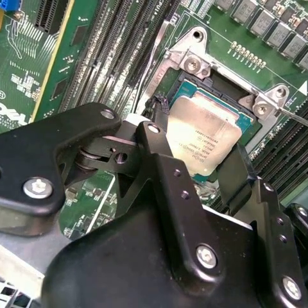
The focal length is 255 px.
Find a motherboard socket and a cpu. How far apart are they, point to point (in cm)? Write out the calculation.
Motherboard socket: at (195, 64), depth ~ 13.3 cm
Cpu: at (204, 136), depth ~ 14.7 cm
Offset across the image ~ 3.7 cm
Depth offset = 14.7 - 13.3 = 1.4 cm
Total distance = sqrt(offset across the image**2 + depth offset**2) = sqrt(3.7**2 + 1.4**2) = 4.0 cm
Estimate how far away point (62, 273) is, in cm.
5.3
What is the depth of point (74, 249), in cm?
5.9
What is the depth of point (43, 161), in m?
0.071
